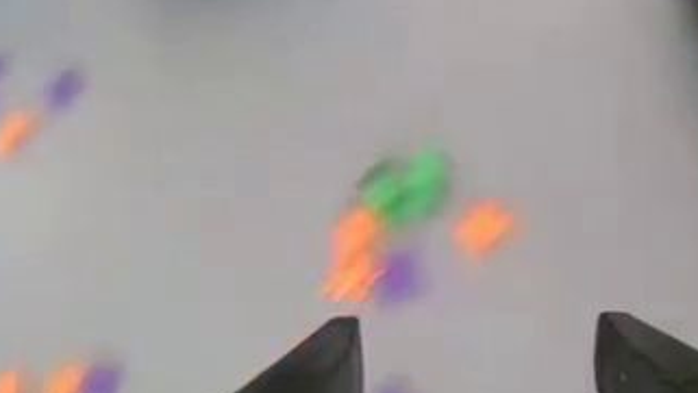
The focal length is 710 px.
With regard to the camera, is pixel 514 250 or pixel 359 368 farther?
pixel 514 250

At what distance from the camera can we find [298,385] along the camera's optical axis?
0.258 feet

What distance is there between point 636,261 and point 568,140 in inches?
2.82

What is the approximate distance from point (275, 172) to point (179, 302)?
94 millimetres

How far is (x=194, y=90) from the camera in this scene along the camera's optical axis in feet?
1.509

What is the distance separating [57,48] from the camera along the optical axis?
51.7 cm

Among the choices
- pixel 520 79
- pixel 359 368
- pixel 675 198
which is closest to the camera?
pixel 359 368

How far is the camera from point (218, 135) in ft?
1.453

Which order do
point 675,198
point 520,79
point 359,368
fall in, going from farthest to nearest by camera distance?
point 520,79, point 675,198, point 359,368

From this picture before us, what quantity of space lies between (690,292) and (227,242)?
0.251 m

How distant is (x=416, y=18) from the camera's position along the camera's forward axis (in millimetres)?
413

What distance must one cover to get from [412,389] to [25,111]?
0.341 m

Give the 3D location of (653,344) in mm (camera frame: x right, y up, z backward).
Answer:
(40, -19, -89)

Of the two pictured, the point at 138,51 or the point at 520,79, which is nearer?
the point at 520,79

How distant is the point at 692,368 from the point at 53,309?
1.433 feet

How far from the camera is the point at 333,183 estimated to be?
402mm

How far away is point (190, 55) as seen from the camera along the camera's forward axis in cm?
47.0

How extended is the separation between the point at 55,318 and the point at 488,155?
284mm

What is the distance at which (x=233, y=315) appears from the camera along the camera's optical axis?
402 millimetres

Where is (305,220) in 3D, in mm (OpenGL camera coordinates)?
(-24, -14, -402)

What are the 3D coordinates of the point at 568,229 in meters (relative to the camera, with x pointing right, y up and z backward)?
(0.110, -0.016, -0.345)

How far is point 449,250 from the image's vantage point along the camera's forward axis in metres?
0.365

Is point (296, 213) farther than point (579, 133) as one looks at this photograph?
Yes
